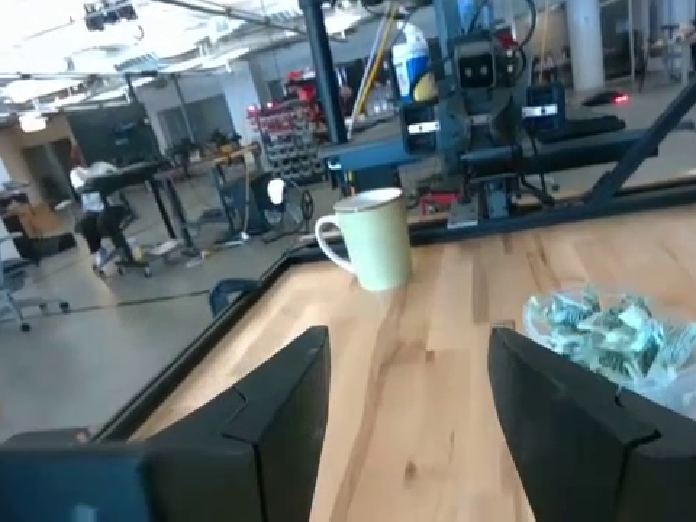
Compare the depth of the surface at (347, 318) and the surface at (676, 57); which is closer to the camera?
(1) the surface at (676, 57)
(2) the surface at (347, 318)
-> (2)
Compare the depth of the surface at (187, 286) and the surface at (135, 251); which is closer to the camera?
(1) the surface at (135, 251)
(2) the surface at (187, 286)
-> (2)
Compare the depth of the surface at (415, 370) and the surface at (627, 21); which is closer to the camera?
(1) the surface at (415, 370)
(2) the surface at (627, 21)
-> (1)
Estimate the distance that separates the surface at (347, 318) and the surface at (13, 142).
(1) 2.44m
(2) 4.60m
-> (2)
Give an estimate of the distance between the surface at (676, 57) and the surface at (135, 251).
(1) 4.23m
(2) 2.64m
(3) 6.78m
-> (1)
